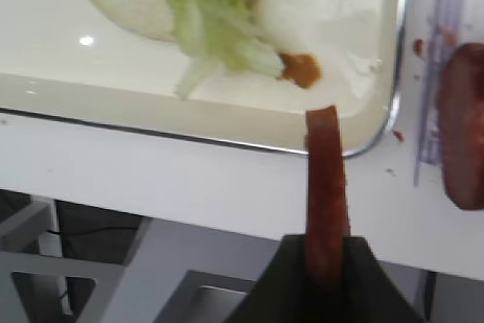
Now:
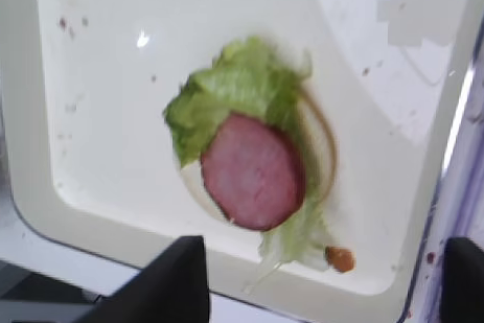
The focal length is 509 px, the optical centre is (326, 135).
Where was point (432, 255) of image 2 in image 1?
[419, 42]
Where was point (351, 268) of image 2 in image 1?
[317, 78]
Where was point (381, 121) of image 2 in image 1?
out of view
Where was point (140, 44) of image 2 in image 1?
out of view
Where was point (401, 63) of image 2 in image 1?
out of view
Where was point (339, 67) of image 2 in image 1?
out of view
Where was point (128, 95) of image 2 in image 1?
out of view
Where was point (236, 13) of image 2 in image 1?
out of view
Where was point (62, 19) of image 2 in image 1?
out of view
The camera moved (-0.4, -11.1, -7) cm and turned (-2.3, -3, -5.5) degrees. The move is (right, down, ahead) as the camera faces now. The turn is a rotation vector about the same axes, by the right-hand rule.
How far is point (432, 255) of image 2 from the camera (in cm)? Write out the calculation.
Match in image 1: (419, 42)
Lens distortion: small
With the camera's turn undone = (419, 42) rotated by (2.3, 3, 5.5) degrees = (457, 30)
Parallax in y = 30 − 255 = -225 px
Pixels from centre = 30 − 135 = -105 px
Depth = (focal length × move down − pixels from centre × move ahead) ÷ parallax = (509 × (-11.1) − (-105) × (-7)) ÷ (-225) = (-5649.9 − 735) ÷ (-225) = -6384.9 ÷ (-225) = 28.4 cm
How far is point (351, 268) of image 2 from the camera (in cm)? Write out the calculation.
Match in image 1: (317, 78)
Lens distortion: small
With the camera's turn undone = (317, 78) rotated by (2.3, 3, 5.5) degrees = (350, 58)
Parallax in y = 58 − 268 = -210 px
Pixels from centre = 58 − 135 = -77 px
Depth = (focal length × move down − pixels from centre × move ahead) ÷ parallax = (509 × (-11.1) − (-77) × (-7)) ÷ (-210) = (-5649.9 − 539) ÷ (-210) = -6188.9 ÷ (-210) = 29.5 cm
